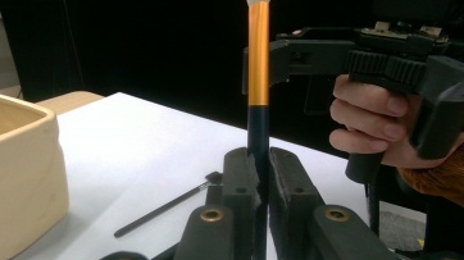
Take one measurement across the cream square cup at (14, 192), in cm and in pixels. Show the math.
True span: about 12.8 cm
Opposite edges: (14, 99), (14, 255)
Span in pixels = 255 - 99 = 156 px
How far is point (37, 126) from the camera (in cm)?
20.6
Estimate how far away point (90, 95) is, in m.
0.577
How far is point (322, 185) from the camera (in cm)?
41.0
